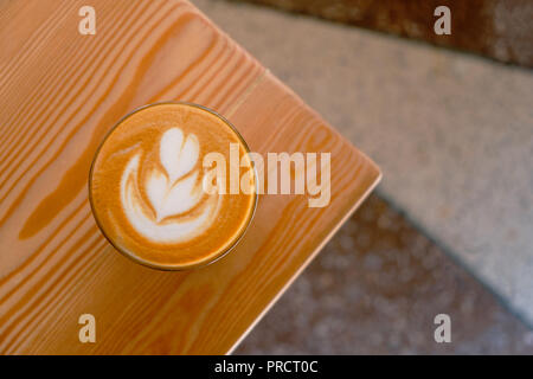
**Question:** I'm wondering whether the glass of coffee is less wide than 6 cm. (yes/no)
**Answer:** No

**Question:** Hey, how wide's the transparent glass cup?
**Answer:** 8.4 cm

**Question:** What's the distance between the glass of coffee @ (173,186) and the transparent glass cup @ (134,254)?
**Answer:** 3.9 cm

